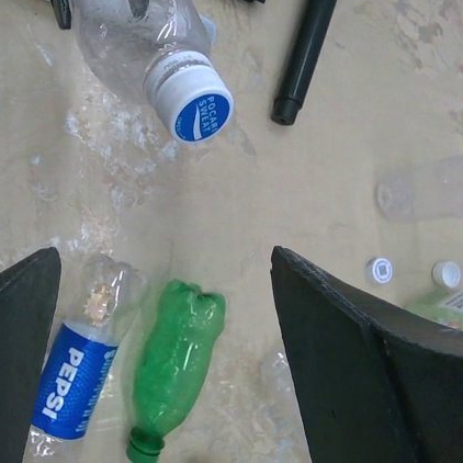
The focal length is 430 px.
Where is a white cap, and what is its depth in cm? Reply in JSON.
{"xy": [188, 94], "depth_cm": 16.7}
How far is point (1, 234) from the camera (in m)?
0.379
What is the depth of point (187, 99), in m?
0.167
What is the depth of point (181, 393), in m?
0.366
